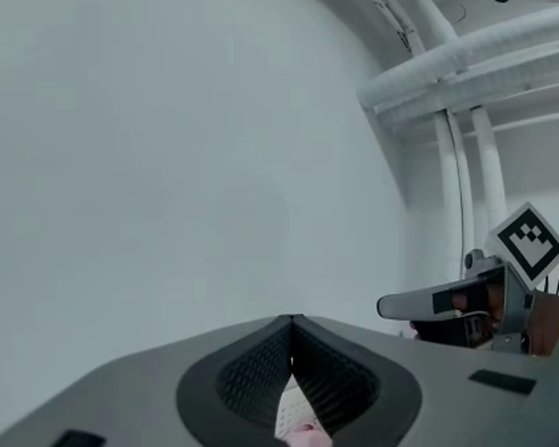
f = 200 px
Looking at this photo, is point (x=463, y=256) farther from the camera than point (x=262, y=285)? Yep.
At what distance from the camera does point (x=379, y=213) appear in centimeters? Approximately 83.2 cm.
Give the depth of point (x=407, y=241) relative to the camera. (Unit: centimeters) Approximately 98.2 cm.
How long would a straight line from point (x=463, y=256) to point (x=407, y=241) be in centimeters? Approximately 35.6 cm.
Relative to the camera, is point (x=190, y=282) farther off than point (x=418, y=115)? Nope.
i need the depth for point (x=451, y=166)
(Unit: centimeters) Approximately 71.0 cm.
